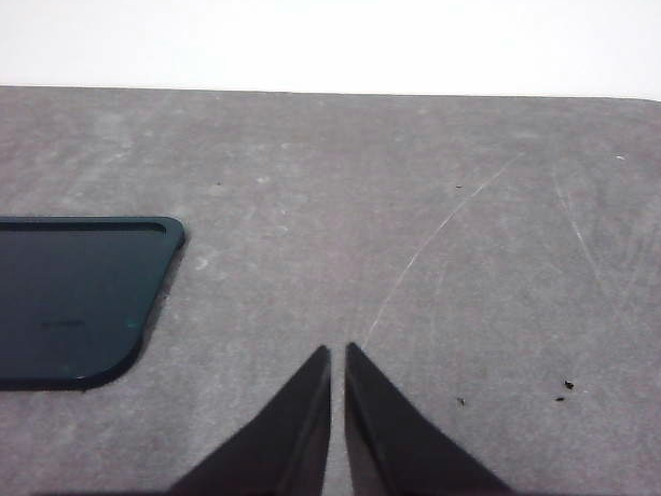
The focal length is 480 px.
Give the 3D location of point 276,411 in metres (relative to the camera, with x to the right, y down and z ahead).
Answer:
(-0.010, 0.030, 0.089)

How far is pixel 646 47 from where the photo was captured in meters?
0.66

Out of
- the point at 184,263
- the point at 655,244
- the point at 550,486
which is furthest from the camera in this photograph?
the point at 655,244

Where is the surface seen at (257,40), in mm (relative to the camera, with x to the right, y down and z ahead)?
(-98, -279, 653)

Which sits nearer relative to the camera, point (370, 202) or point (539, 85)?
point (370, 202)

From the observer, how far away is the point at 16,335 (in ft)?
0.92

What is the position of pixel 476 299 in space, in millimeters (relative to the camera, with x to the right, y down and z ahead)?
(98, 34, 326)

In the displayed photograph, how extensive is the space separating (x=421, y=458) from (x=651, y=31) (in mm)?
785

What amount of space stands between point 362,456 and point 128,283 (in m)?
0.27

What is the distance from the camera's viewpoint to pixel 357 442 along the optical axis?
10.0 cm

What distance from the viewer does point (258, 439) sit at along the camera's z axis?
8.0 cm

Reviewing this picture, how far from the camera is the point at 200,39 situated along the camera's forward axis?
651 mm

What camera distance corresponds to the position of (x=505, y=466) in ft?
0.74

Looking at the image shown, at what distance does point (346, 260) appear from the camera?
0.36 metres

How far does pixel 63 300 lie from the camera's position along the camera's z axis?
307 mm

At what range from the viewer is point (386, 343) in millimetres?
289

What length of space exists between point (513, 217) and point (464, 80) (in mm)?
340

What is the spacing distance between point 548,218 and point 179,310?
31.1 cm

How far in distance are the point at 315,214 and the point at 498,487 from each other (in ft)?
1.16

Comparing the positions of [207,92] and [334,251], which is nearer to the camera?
[334,251]

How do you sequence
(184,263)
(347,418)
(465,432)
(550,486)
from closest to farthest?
(347,418) < (550,486) < (465,432) < (184,263)

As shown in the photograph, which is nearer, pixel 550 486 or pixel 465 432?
pixel 550 486

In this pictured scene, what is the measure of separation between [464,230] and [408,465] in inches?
13.58
